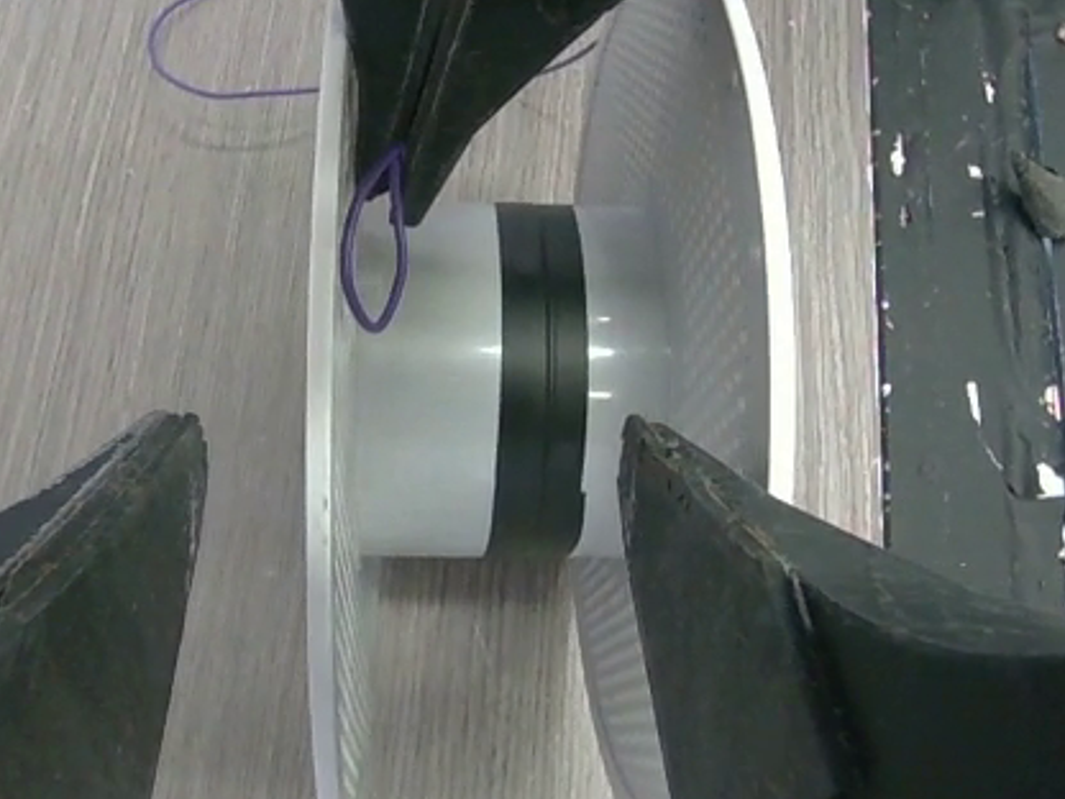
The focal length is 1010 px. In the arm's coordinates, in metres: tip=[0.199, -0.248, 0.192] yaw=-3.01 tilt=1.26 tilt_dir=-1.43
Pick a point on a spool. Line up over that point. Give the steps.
Spool: at (551, 321)
Spot straight below the gripper: (418, 513)
Gap right in the picture ≈ 0.027 m
Gap up in the picture ≈ 0.034 m
Picture right, in the arm's axes = (cos(yaw), sin(yaw)) = (cos(-3.01), sin(-3.01)) = (-0.991, -0.131)
Picture up, in the arm's axes = (-sin(yaw), cos(yaw)) = (0.131, -0.991)
Move = gap right · picture right + gap up · picture up = 0.027 · (-0.991, -0.131) + 0.034 · (0.131, -0.991) = (-0.022, -0.037) m
New position = tip + move = (0.199, -0.248) + (-0.022, -0.037) = (0.177, -0.285) m
Distance to move = √((-0.022)² + (-0.037)²) = 0.043 m
Already lined up (within 0.02 m)? 0.043 ≥ 0.02, so no
